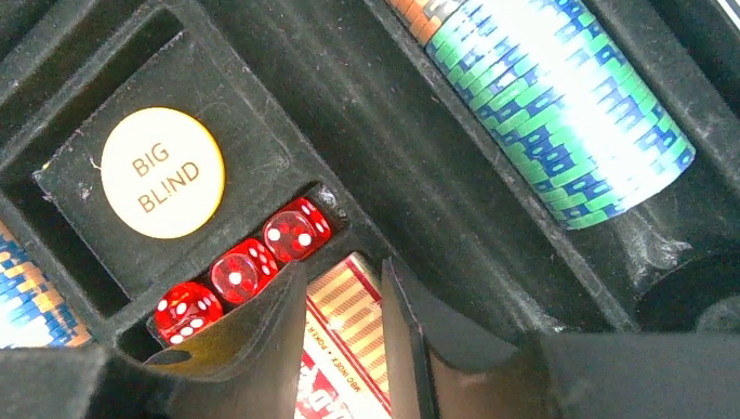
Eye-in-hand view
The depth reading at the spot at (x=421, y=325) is 9.0cm.
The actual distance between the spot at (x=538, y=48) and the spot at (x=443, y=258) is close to 7.2cm.
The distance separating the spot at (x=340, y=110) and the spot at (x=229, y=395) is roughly 11.7cm.
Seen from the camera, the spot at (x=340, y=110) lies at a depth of 15.8cm.
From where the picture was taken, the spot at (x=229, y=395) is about 5.5cm away.
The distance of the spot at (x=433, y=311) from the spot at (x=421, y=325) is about 0.9cm.
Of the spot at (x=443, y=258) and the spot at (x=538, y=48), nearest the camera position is the spot at (x=538, y=48).
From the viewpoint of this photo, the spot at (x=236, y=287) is 16.2cm away.
